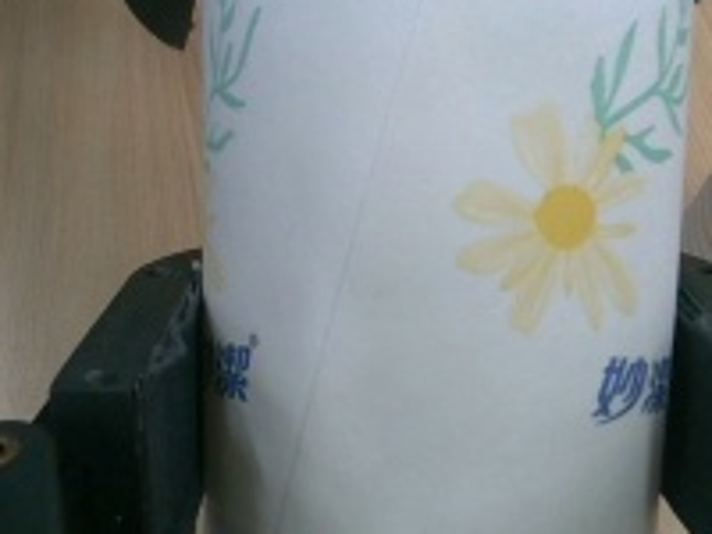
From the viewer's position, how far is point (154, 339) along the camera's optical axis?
73 millimetres

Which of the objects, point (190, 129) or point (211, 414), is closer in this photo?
point (211, 414)

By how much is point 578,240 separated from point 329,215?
2.1 centimetres

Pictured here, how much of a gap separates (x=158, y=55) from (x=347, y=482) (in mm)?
274

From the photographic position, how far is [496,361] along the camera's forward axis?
0.07 meters

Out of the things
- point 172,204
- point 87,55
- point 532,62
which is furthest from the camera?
point 87,55

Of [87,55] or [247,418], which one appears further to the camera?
[87,55]

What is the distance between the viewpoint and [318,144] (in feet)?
0.21

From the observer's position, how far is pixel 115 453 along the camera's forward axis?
0.218 feet

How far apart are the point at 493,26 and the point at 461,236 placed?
0.02m

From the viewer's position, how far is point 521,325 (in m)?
0.07

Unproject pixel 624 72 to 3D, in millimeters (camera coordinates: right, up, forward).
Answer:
(22, 16, 64)

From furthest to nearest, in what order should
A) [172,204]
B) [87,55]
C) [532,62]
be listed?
[87,55]
[172,204]
[532,62]

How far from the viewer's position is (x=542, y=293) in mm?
66

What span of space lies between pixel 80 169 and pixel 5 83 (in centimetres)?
5.6

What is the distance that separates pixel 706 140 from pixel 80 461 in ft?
0.94

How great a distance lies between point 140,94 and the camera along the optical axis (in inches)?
11.72

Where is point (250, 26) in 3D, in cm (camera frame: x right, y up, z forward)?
(-0.9, 2.1, 6.6)

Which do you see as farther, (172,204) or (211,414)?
(172,204)

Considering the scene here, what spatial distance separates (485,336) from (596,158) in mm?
18

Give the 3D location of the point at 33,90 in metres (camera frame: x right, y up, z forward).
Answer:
(-0.125, 0.068, 0.298)

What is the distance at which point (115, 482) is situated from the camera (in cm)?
6.7

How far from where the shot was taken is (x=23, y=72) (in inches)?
11.90
